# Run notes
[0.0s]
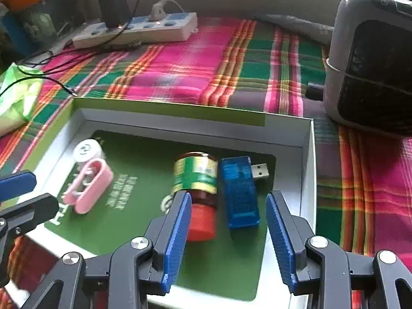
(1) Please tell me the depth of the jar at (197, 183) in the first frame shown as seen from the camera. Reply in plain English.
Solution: Approximately 14.9 centimetres.
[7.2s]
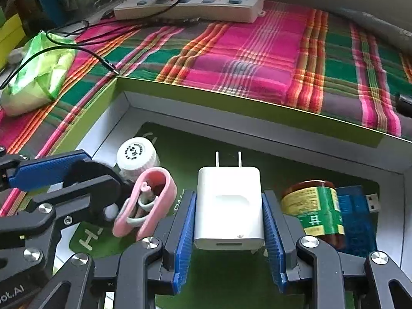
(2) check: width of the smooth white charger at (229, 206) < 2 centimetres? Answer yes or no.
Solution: No.
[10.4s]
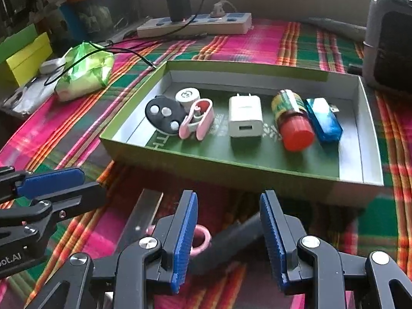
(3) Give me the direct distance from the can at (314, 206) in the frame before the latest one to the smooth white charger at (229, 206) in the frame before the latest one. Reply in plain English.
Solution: Around 4.0 centimetres.
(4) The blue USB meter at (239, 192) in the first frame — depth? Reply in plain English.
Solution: Around 15.9 centimetres.
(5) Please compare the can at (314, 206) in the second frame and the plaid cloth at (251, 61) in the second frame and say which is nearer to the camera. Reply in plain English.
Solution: The can is nearer.
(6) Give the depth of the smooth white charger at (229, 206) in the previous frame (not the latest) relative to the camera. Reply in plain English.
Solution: 10.7 centimetres or so.
